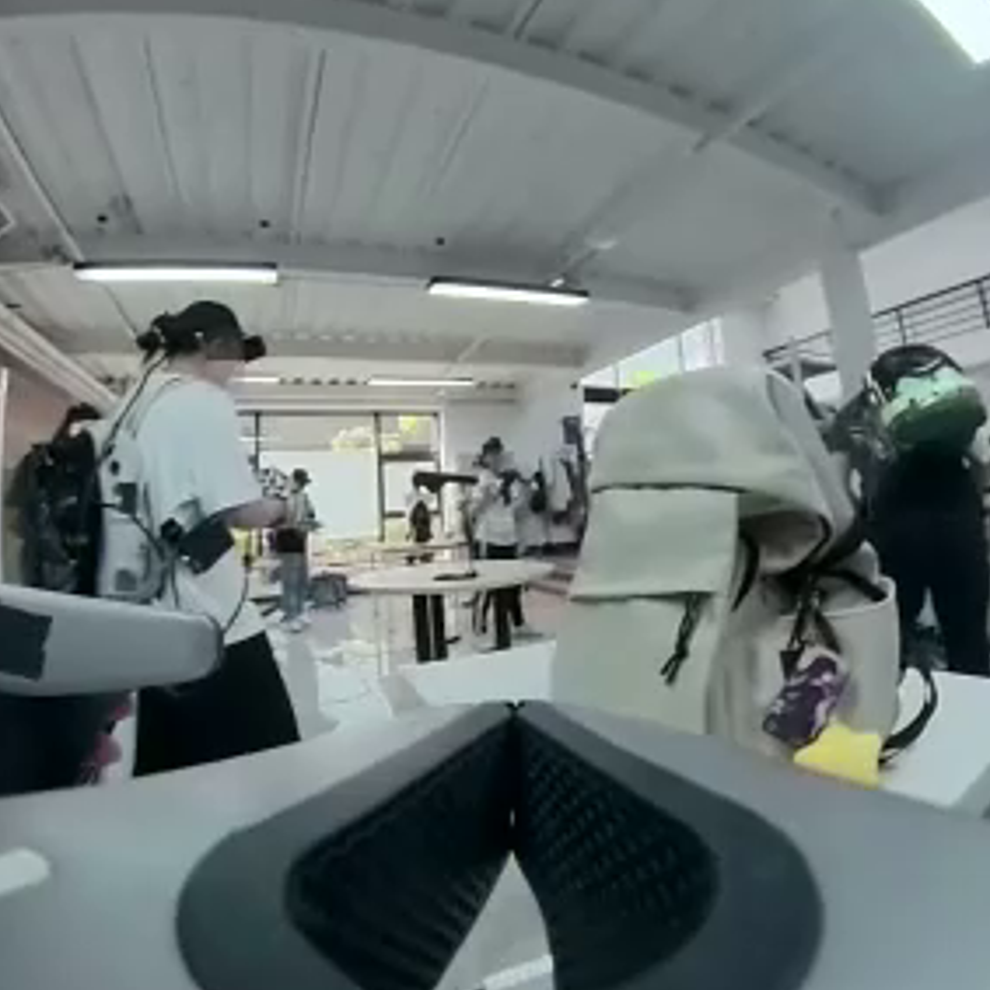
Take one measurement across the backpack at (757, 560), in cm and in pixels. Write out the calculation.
Physical size ≈ 30.8 cm
Edge pixels: (588, 526), (890, 588)
Size in pixels = √((890 - 588)² + (588 - 526)²) = 308 px
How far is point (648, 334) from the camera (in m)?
4.462
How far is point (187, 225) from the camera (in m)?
2.828
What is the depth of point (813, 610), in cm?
42.1
